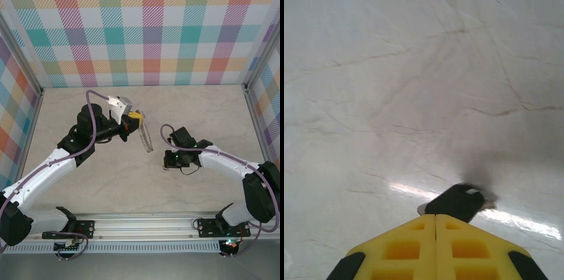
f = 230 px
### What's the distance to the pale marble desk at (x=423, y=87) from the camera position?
About 148 mm.

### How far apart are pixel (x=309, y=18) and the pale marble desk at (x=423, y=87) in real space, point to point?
About 111 mm.

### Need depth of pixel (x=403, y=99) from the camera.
About 155 mm.

